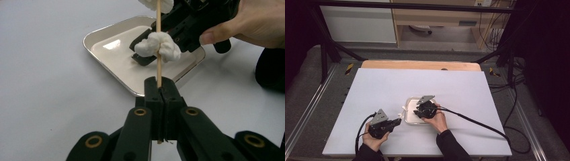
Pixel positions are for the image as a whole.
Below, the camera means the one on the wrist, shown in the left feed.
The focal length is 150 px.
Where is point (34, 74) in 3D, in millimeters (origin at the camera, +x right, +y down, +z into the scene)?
(-141, -9, 189)

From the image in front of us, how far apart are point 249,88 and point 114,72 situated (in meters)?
0.202

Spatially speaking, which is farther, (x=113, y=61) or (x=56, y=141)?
(x=113, y=61)

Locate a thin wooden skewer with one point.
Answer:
[159, 63]

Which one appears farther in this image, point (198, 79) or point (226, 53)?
point (226, 53)

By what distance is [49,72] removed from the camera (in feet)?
0.637

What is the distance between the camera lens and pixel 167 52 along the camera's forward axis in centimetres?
10.4

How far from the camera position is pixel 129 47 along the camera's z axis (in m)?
0.231

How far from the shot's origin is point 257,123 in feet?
0.588

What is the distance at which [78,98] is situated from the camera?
174mm

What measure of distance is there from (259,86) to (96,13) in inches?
12.86

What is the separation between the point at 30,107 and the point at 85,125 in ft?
0.217

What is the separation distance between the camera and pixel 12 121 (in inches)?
5.83

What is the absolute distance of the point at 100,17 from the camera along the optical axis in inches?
11.70

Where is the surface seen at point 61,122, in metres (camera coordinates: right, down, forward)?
(-0.087, 0.044, 0.153)

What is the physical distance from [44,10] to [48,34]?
88 millimetres

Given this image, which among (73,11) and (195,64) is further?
(73,11)

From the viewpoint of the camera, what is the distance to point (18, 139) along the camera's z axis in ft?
0.455
